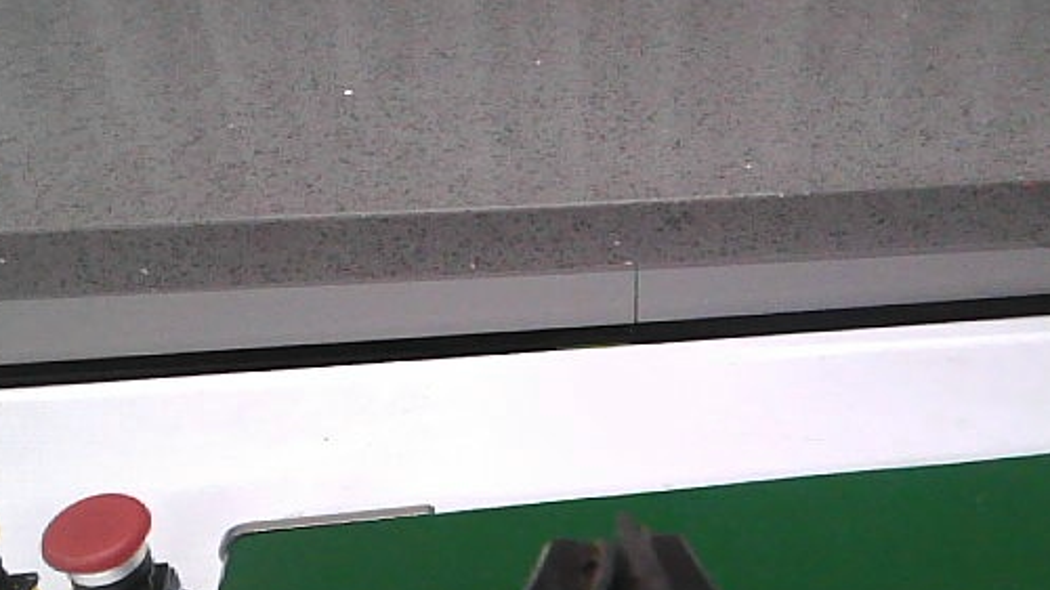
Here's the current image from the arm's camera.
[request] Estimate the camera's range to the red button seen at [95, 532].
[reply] 39.0 cm
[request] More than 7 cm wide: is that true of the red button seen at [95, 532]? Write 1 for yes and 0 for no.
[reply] 0
